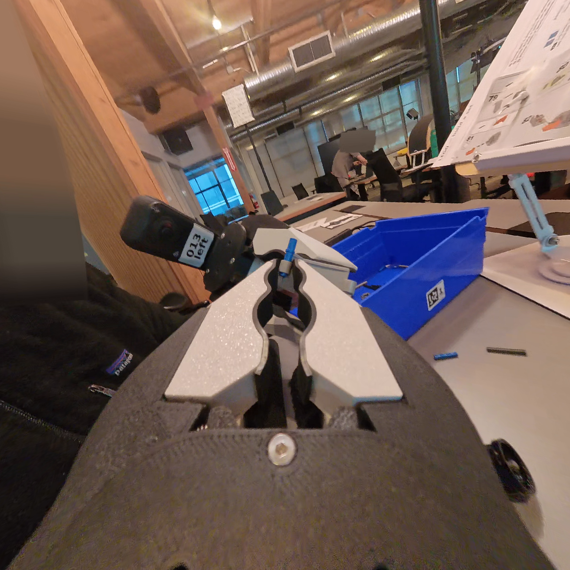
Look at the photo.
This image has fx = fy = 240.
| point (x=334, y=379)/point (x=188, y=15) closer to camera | Point (x=334, y=379) |
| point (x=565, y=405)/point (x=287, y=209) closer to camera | Point (x=565, y=405) |
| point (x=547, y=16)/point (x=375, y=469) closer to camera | Point (x=375, y=469) |
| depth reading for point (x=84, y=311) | 28.2 cm |
